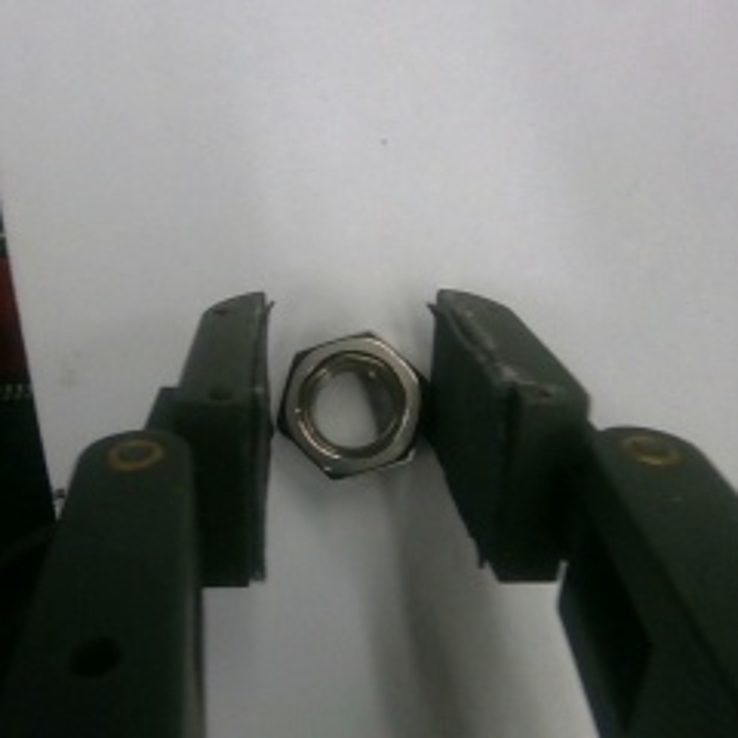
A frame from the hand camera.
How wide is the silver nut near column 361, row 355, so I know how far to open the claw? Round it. 2 cm
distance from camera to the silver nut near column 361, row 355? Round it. 9 cm
